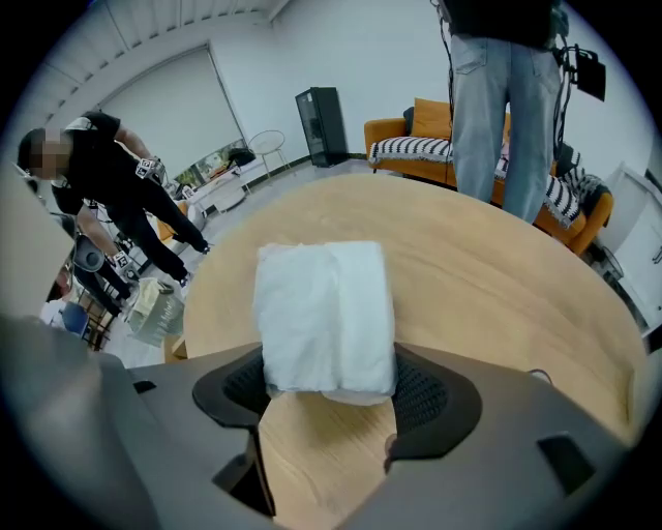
nearer of the point at x=390, y=173 and the point at x=313, y=128 - the point at x=390, y=173
the point at x=369, y=239 compared to the point at x=335, y=272, nearer - the point at x=335, y=272
distance from camera to the point at x=379, y=233 - 20.5 cm
the point at x=413, y=187 depth (from camera) - 26.8 cm
range to the point at x=258, y=211 - 34.8 cm
the point at x=258, y=211 to the point at x=379, y=233 straight line - 29.6 cm
